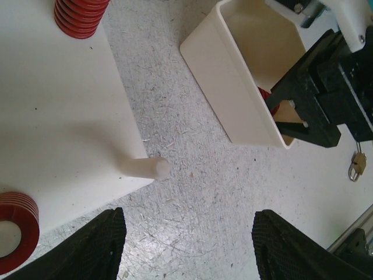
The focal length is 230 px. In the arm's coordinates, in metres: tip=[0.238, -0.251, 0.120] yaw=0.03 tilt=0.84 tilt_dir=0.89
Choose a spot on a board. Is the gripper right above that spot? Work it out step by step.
Board: pixel (58, 105)
Going straight down, the gripper lands at: (117, 202)
Offset right in the picture ≈ -0.045 m
Offset up in the picture ≈ 0.069 m
Picture right, in the arm's axes = (cos(yaw), sin(yaw)) = (cos(0.03), sin(0.03)) = (1.000, 0.030)
Picture up, in the arm's axes = (-sin(yaw), cos(yaw)) = (-0.030, 1.000)
Move = offset right × picture right + offset up × picture up = -0.045 × (1.000, 0.030) + 0.069 × (-0.030, 1.000) = (-0.047, 0.068) m
New position = tip + move = (0.238, -0.251) + (-0.047, 0.068) = (0.191, -0.183) m
Length of the move = √((-0.047)² + 0.068²) = 0.083 m
Lined up (within 0.02 m)? 0.083 ≥ 0.02, so no
